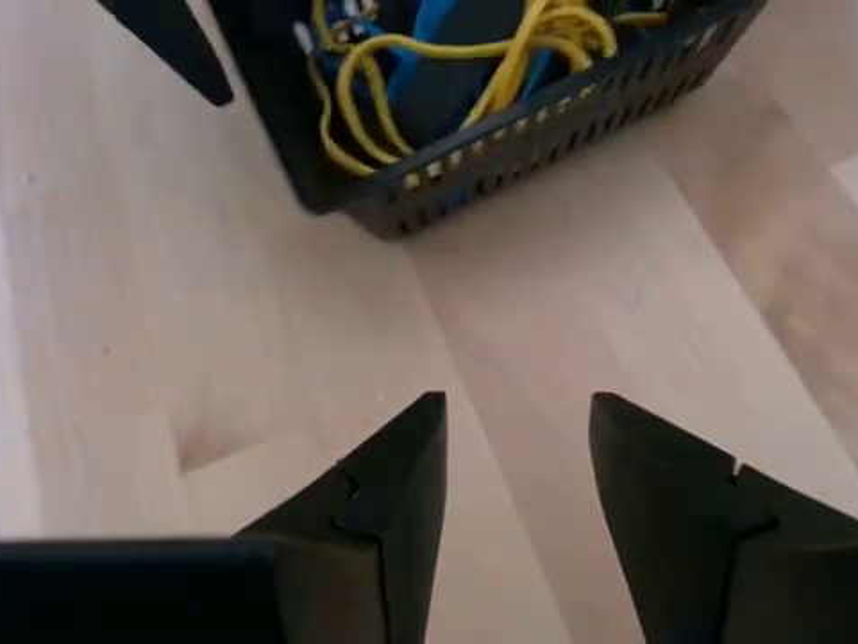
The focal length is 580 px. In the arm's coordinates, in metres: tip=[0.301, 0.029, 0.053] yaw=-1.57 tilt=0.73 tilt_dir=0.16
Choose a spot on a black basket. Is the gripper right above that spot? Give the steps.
Black basket: pixel (606, 97)
Going straight down, the gripper lands at: (540, 460)
Offset right in the picture ≈ 0.025 m
Offset up in the picture ≈ 0.099 m
Picture right, in the arm's axes = (cos(yaw), sin(yaw)) = (cos(-1.57), sin(-1.57)) = (0.001, -1.000)
Picture up, in the arm's axes = (-sin(yaw), cos(yaw)) = (1.000, 0.001)
Move = offset right * picture right + offset up * picture up = 0.025 * (0.001, -1.000) + 0.099 * (1.000, 0.001) = (0.099, -0.025) m
Target = tip + move = (0.301, 0.029) + (0.099, -0.025) = (0.400, 0.004) m
Distance to move = sqrt(0.099^2 + (-0.025)^2) = 0.102 m
Lined up (within 0.02 m)? 0.102 >= 0.02, so no
